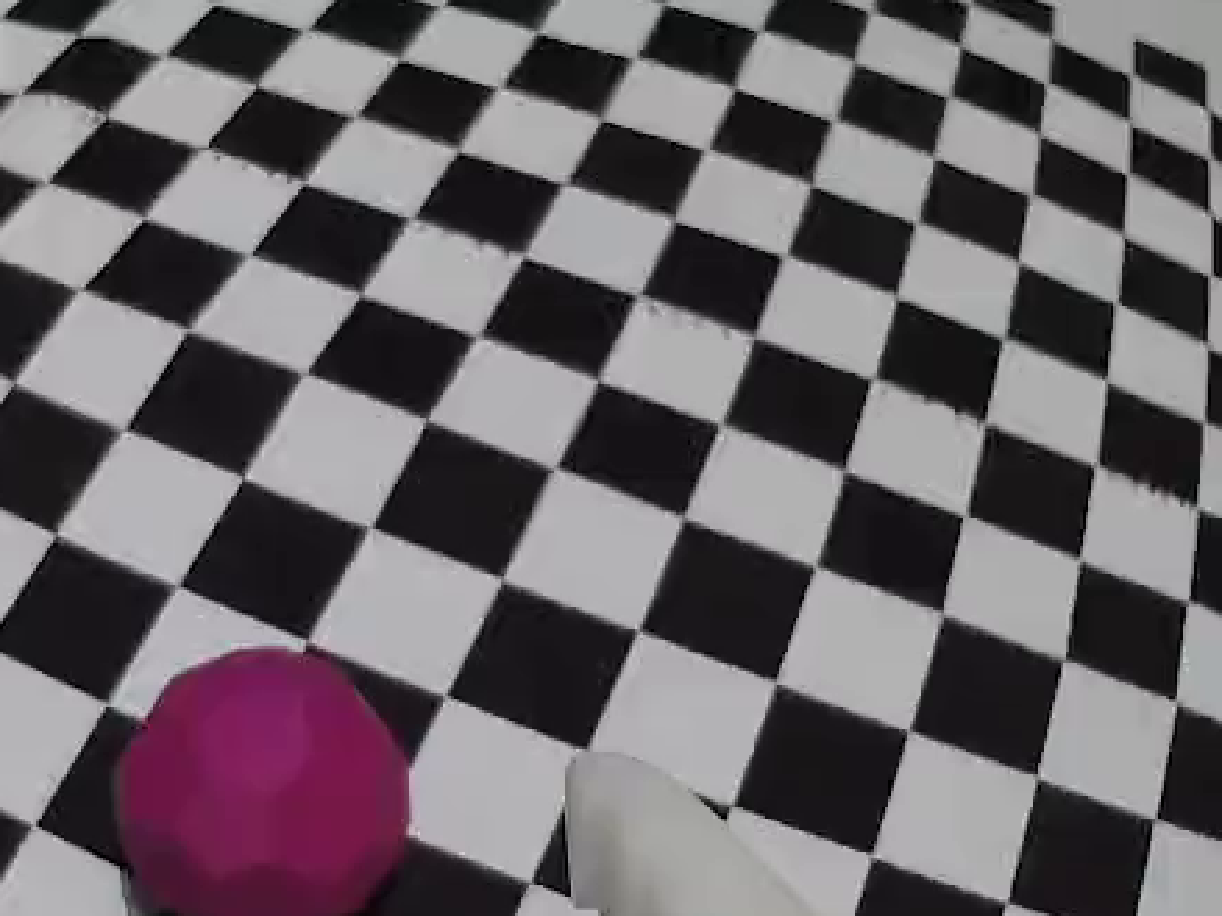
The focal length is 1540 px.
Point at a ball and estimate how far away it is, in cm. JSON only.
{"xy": [263, 794], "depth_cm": 15.8}
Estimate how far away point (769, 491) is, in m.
0.220
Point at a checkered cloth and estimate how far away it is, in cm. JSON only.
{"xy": [274, 302], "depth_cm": 23.6}
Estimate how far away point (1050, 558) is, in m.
0.216
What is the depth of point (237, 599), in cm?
20.6
